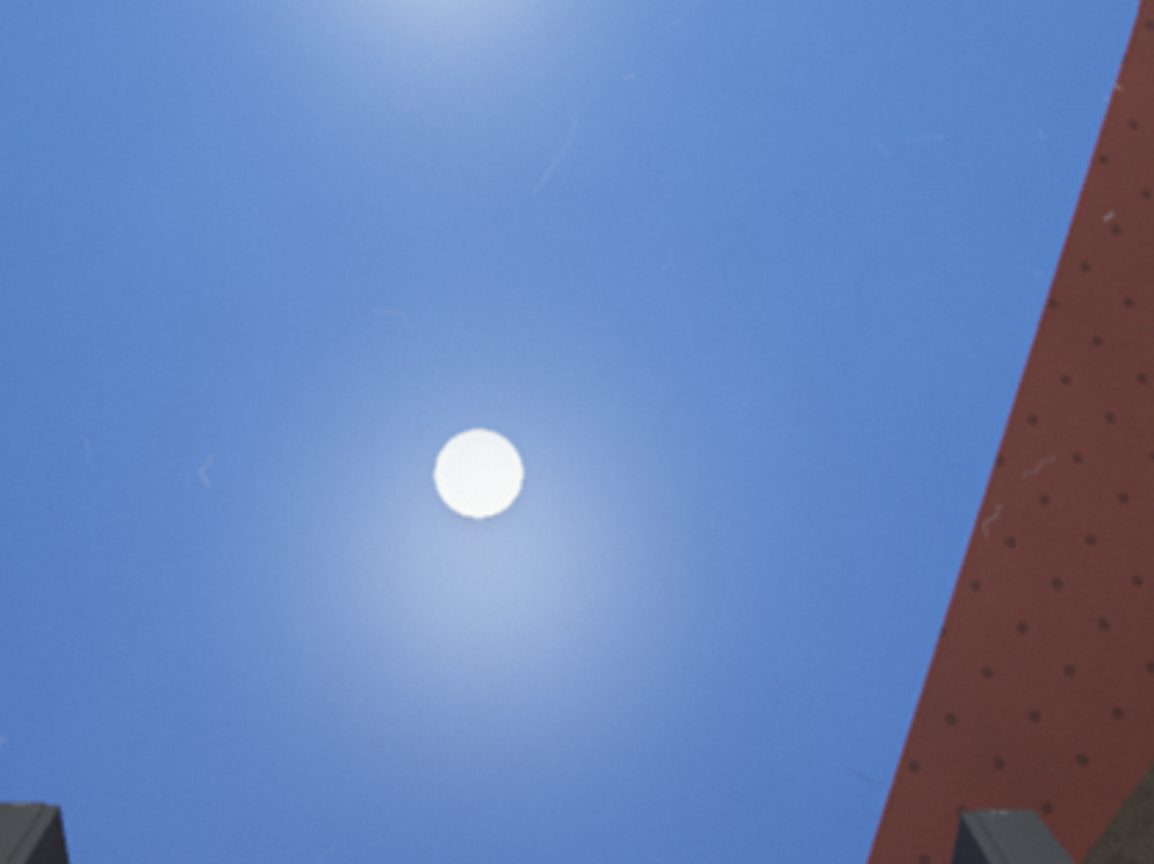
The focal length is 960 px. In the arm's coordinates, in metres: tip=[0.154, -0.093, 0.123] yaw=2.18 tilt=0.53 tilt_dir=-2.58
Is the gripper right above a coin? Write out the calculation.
Coin: pixel (480, 474)
Where the gripper would land: (499, 734)
Error right in the picture ≈ -0.005 m
Error up in the picture ≈ 0.056 m
Picture right, in the arm's axes = (cos(yaw), sin(yaw)) = (cos(2.18), sin(2.18)) = (-0.572, 0.820)
Picture up, in the arm's axes = (-sin(yaw), cos(yaw)) = (-0.820, -0.572)
Move = error right × picture right + error up × picture up = -0.005 × (-0.572, 0.820) + 0.056 × (-0.820, -0.572) = (-0.043, -0.036) m
Target = tip + move = (0.154, -0.093) + (-0.043, -0.036) = (0.111, -0.129) m
Length of the move = √((-0.043)² + (-0.036)²) = 0.056 m
Lined up (within 0.02 m)? 0.056 ≥ 0.02, so no
